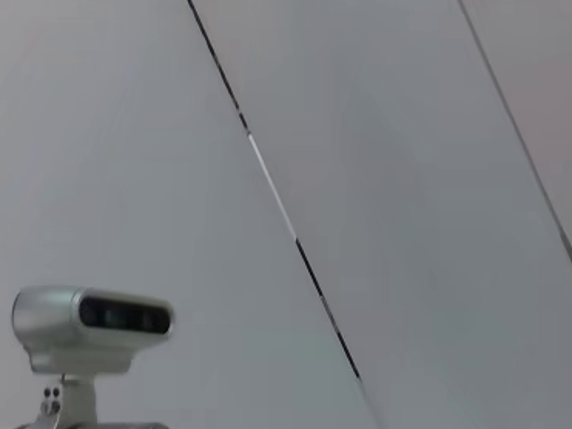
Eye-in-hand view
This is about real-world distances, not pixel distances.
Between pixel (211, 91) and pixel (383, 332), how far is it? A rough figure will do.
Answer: 32cm
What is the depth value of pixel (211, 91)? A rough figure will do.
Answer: 104cm
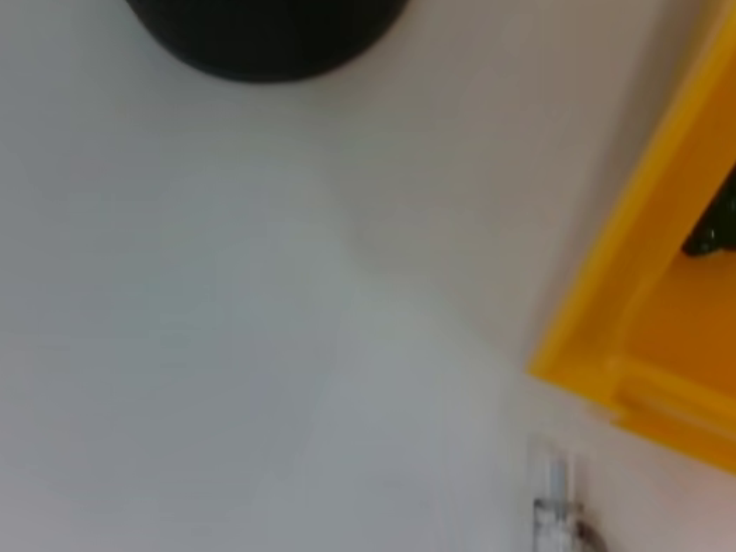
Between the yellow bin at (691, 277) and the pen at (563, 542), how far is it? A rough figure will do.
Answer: 7cm
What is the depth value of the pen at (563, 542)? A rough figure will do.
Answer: 19cm
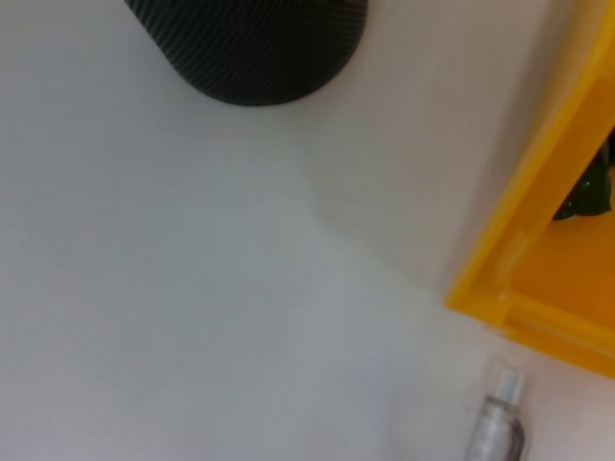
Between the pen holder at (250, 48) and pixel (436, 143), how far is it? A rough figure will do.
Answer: 7cm
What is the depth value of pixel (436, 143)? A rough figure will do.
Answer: 21cm
